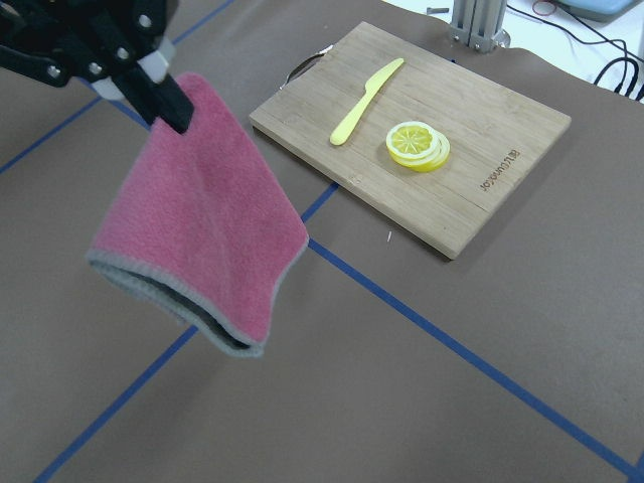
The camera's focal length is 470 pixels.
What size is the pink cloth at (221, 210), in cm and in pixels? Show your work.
Actual span ≈ 11.4 cm
Opposite edges: (170, 311), (255, 146)
Span in the image = √((255 - 170)² + (311 - 146)²) = 186 px
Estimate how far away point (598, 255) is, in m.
0.480
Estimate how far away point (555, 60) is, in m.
0.768
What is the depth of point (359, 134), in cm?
58.4
